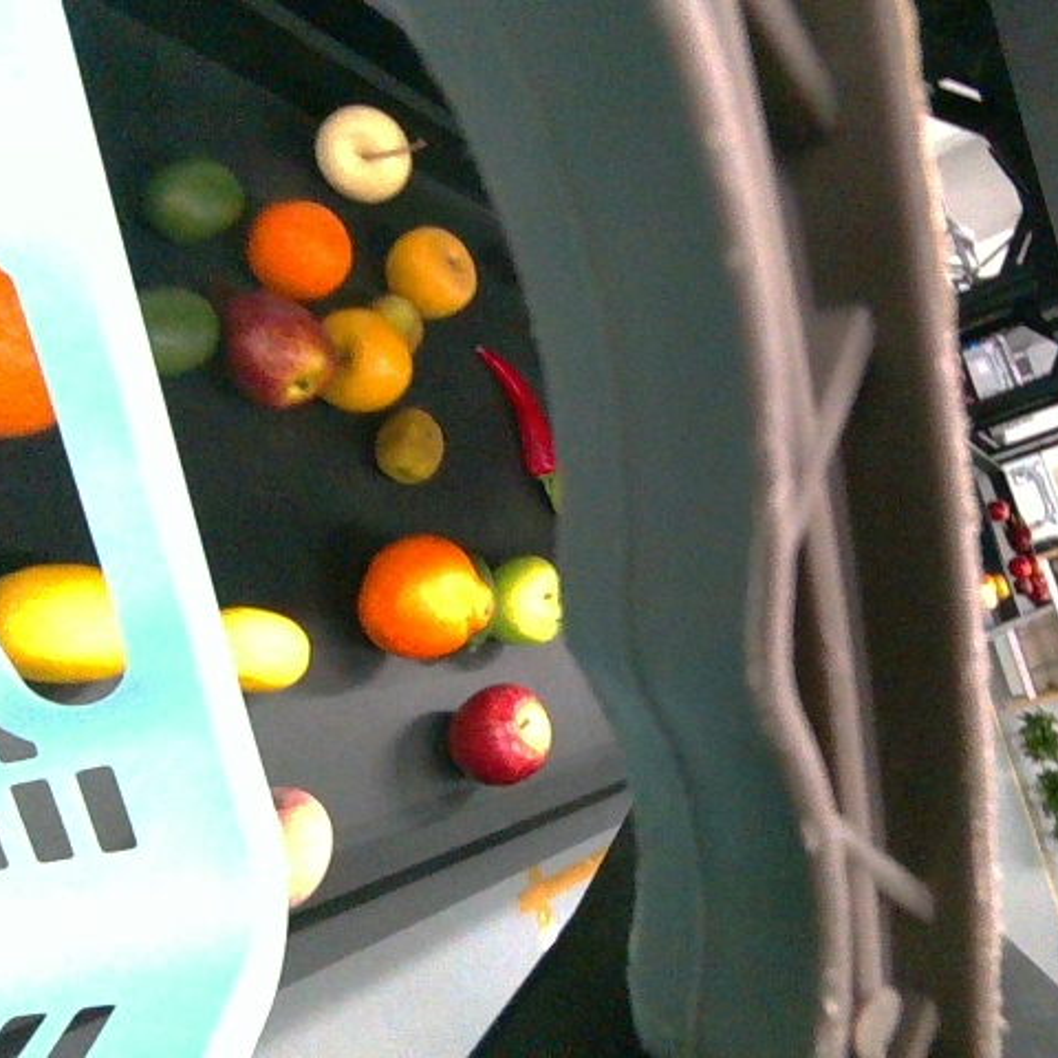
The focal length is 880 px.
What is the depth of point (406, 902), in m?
0.575
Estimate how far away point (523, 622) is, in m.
0.741
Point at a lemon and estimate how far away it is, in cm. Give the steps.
Pixel: (265, 649)
Opposite edges: (261, 609), (281, 690)
Size in the image = √((281 - 261)² + (690 - 609)²) = 83 px
Physical size ≈ 5.0 cm
Depth = focal length × physical size / size in the image = 880 × 5.0 / 83 = 53.0 cm
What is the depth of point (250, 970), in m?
0.206
